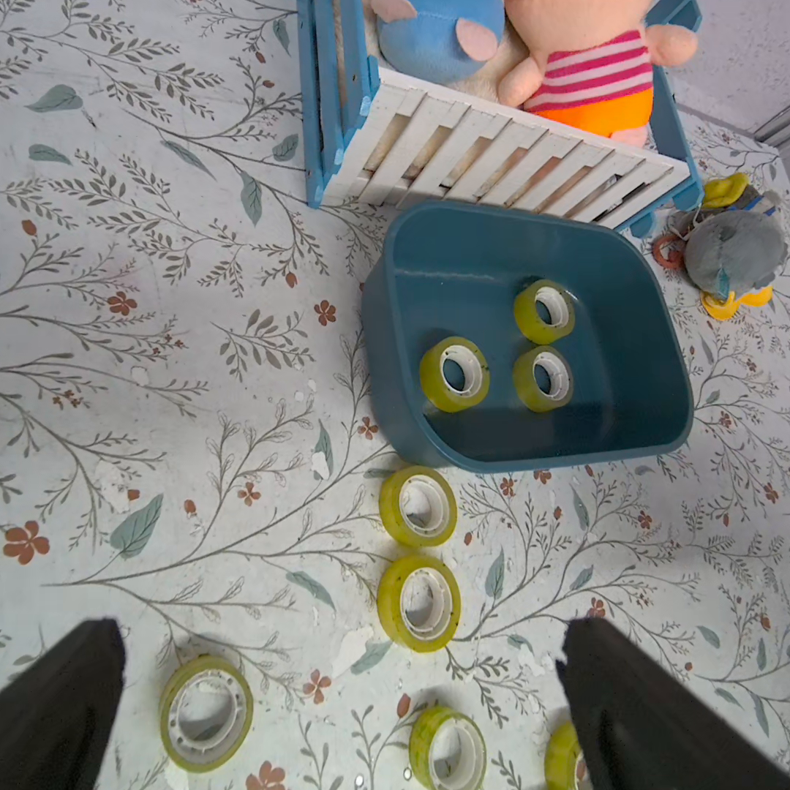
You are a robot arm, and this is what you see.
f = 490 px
Question: Given the roll at (x=417, y=503) and the dark teal storage box at (x=461, y=256), return the one farther from the camera. Use a full sentence.
Answer: Of the roll at (x=417, y=503) and the dark teal storage box at (x=461, y=256), the camera is farther from the dark teal storage box.

Question: Looking at the picture, what's the actual width of the roll at (x=417, y=503)? Round it. Tell me briefly.
Answer: Edge to edge, the roll at (x=417, y=503) spans 2 inches.

